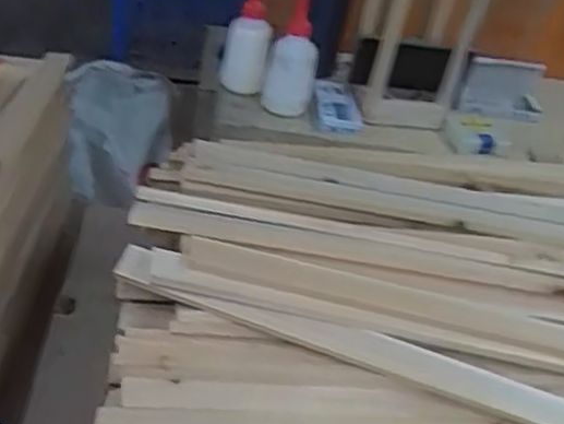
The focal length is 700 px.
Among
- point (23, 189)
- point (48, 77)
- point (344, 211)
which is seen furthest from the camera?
point (48, 77)

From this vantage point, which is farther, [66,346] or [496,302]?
[66,346]

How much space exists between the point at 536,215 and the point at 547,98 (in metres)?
0.491

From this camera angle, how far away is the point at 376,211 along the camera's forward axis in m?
0.630

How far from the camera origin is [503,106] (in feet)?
3.567

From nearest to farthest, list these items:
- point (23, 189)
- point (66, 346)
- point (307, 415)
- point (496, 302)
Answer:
point (307, 415) < point (496, 302) < point (23, 189) < point (66, 346)

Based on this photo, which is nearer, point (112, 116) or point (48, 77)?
point (48, 77)

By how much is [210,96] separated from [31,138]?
111.1 centimetres

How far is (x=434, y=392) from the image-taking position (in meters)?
0.527

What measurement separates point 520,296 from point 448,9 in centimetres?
60.2

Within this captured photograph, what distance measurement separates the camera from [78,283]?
0.951 meters

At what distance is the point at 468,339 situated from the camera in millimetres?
543

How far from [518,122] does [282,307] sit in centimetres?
69.9

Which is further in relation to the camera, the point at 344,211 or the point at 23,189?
the point at 23,189

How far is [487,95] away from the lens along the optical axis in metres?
1.073

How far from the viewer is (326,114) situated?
0.977m

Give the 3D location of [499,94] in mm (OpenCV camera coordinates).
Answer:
(327, -176, 1088)

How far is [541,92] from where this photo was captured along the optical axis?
43.98 inches

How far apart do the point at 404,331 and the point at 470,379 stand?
0.062 m

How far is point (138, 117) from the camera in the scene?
1309mm

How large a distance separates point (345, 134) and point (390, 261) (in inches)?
15.69

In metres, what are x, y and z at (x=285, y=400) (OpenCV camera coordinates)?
(0.002, 0.140, 0.513)

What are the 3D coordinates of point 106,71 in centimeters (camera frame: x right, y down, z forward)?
(-34.6, -27.6, 138.5)
